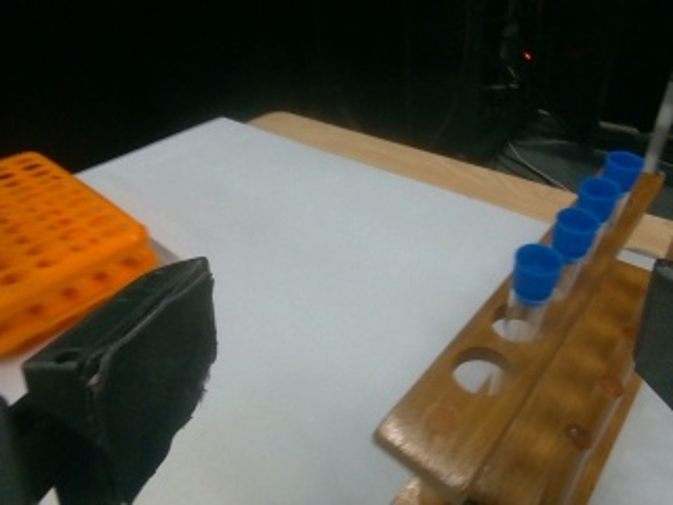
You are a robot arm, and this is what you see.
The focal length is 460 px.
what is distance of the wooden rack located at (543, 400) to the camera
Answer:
0.231 m.
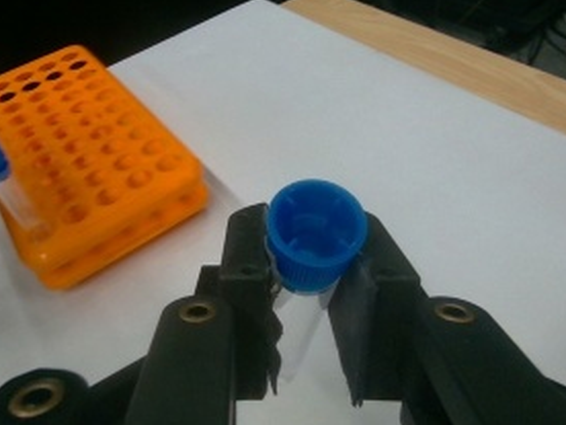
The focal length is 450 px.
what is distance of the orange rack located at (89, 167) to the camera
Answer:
0.299 m.
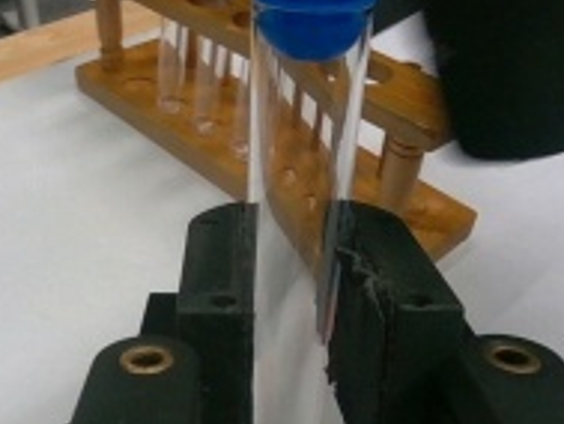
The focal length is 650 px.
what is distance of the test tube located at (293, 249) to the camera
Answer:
0.078 m.
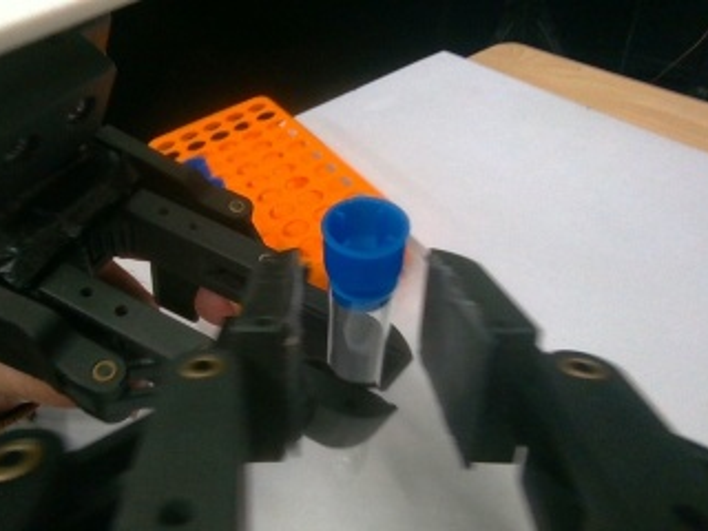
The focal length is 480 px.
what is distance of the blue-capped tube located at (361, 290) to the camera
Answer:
0.091 m.
